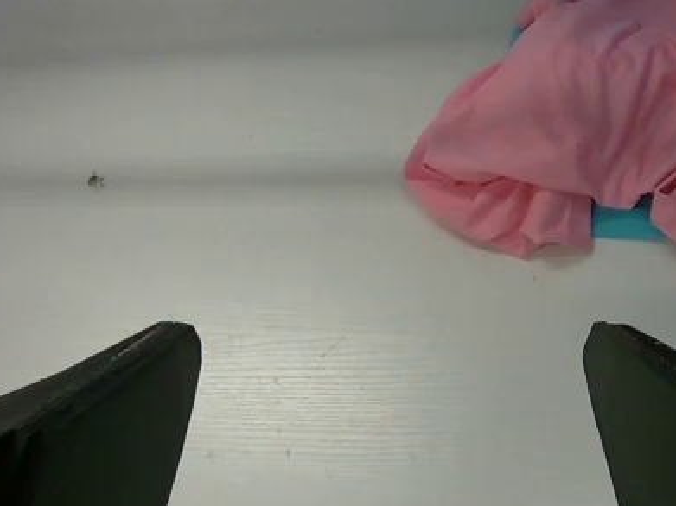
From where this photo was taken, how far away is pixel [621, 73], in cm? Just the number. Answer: 44.8
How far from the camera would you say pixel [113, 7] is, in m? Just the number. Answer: 0.712
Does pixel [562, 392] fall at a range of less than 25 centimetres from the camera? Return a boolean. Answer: False
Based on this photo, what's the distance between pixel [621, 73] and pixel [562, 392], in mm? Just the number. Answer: 219
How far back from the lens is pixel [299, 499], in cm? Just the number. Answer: 42.4
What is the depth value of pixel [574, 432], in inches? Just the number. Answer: 15.8
